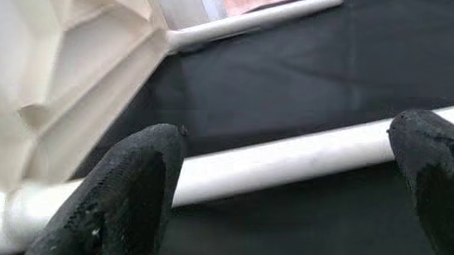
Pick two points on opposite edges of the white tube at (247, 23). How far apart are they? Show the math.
Physical size ≈ 35.8 cm
Opposite edges: (169, 42), (342, 1)
Size in the image = sqrt((342 - 169)^2 + (42 - 1)^2) = 178 px
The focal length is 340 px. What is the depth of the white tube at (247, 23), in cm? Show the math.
Distance from the camera = focal length * physical size / size in the image = 340 * 35.8 / 178 = 68.4 cm
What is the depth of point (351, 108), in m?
0.329
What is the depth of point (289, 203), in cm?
24.2
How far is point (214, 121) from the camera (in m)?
0.386
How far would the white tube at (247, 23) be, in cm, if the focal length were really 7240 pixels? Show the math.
Distance from the camera = focal length * physical size / size in the image = 7240 * 35.8 / 178 = 1456.1 cm
